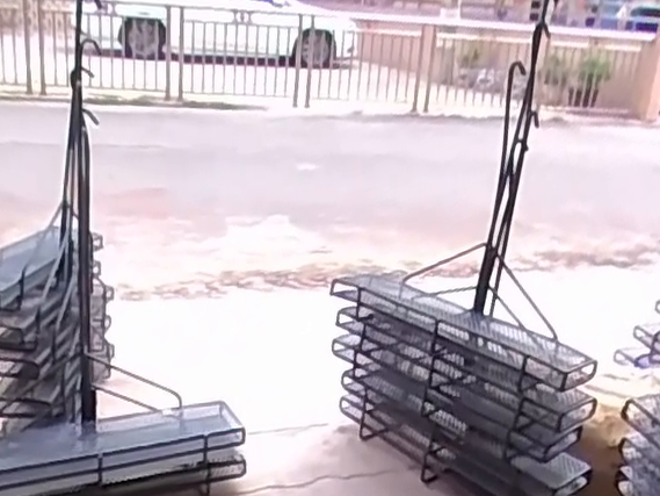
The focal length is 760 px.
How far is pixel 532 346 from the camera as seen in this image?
63.29 inches

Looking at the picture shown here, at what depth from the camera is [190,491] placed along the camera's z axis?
165.1 centimetres

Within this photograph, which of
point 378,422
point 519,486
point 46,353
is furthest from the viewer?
point 378,422

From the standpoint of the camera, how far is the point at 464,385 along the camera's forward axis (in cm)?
172.7

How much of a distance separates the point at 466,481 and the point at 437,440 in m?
0.110

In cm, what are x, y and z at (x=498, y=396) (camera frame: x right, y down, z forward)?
(37.8, 33.4, 170.2)

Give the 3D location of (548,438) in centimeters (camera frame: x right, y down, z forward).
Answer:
(44.6, 38.9, 154.8)

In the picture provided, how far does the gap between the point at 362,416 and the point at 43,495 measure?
81.2 centimetres

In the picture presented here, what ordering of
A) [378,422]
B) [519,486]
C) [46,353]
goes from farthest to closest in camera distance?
1. [378,422]
2. [46,353]
3. [519,486]

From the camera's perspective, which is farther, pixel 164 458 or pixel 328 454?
pixel 328 454

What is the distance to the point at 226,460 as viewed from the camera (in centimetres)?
165.4

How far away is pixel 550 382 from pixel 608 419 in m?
0.204

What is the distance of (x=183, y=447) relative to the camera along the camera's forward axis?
158.8 centimetres

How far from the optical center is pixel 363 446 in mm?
1924

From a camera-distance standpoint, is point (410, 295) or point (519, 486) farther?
point (410, 295)

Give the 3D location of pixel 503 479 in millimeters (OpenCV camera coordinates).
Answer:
(372, 493, 1614)

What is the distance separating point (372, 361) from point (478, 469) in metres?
0.381

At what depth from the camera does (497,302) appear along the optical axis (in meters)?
1.713

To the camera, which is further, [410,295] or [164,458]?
[410,295]

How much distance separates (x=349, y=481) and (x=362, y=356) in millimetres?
311

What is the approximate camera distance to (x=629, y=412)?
4.621 feet

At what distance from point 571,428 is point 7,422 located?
4.023 ft

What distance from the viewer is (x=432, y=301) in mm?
1815
